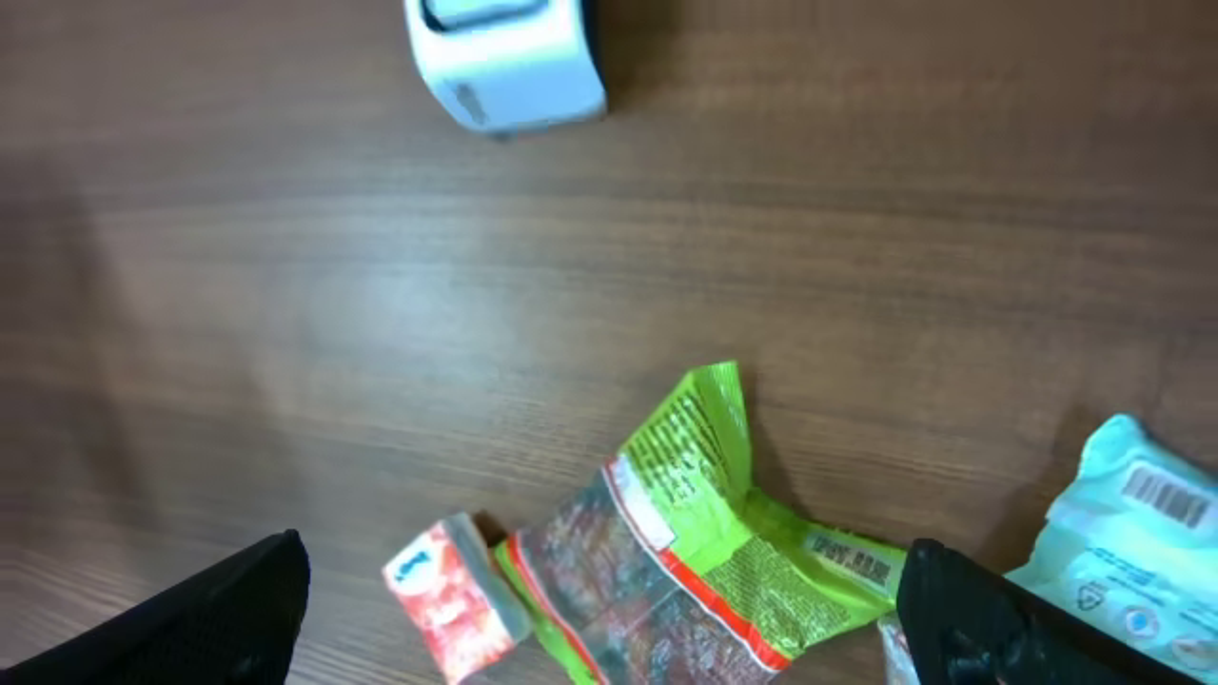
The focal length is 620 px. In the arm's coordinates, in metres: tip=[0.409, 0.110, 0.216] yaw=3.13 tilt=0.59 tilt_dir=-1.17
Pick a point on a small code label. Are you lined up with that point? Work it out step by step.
Small code label: pixel (1152, 488)
Where the gripper would land: (712, 464)
Gap right in the image ≈ 0.166 m
Gap up in the image ≈ -0.004 m
Image right, in the arm's axes = (cos(yaw), sin(yaw)) = (cos(3.13), sin(3.13)) = (-1.000, 0.012)
Image up, in the arm's axes = (-sin(yaw), cos(yaw)) = (-0.012, -1.000)
Move = gap right · image right + gap up · image up = 0.166 · (-1.000, 0.012) + (-0.004) · (-0.012, -1.000) = (-0.166, 0.006) m
Target = tip + move = (0.409, 0.110) + (-0.166, 0.006) = (0.243, 0.116) m
Length of the move = √((-0.166)² + 0.006²) = 0.166 m
Lined up (within 0.02 m)? 0.166 ≥ 0.02, so no
